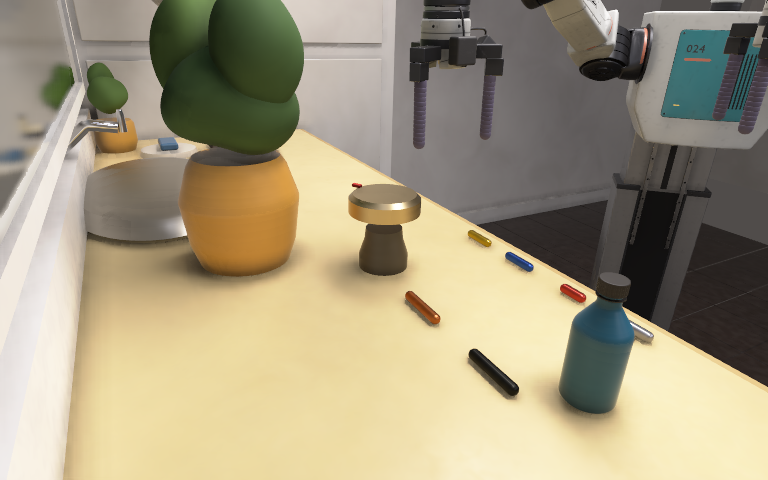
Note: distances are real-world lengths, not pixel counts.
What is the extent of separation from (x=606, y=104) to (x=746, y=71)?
9.373ft

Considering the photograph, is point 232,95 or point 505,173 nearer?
point 232,95

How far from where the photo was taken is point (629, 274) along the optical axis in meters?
1.53

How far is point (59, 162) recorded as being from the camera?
68.4 centimetres

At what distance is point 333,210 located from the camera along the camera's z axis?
115.9 cm

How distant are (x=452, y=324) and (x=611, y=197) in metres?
1.03

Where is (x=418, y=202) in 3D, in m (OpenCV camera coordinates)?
(0.059, -0.064, 0.824)

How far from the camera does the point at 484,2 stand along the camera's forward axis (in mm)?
2904

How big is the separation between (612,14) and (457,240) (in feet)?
2.10

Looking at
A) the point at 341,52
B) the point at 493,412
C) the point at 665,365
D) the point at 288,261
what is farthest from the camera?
the point at 341,52

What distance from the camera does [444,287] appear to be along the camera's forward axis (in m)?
0.82

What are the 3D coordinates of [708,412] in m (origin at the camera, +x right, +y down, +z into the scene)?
(0.380, 0.202, 0.566)

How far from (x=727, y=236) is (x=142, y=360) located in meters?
3.89

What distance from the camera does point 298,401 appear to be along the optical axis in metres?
0.57

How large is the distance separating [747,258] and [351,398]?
342.0 cm

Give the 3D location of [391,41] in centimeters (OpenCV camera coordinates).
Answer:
(3.3, -87.2, 212.4)

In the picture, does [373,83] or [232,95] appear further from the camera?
[373,83]

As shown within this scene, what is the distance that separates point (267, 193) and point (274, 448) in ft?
1.39

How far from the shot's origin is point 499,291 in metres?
0.82

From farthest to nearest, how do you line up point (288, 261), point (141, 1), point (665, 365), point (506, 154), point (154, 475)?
point (506, 154) > point (141, 1) > point (288, 261) > point (665, 365) > point (154, 475)

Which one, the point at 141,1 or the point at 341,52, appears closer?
the point at 141,1

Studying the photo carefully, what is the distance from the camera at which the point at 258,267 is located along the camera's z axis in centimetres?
84.3

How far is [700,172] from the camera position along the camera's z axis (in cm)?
136.3
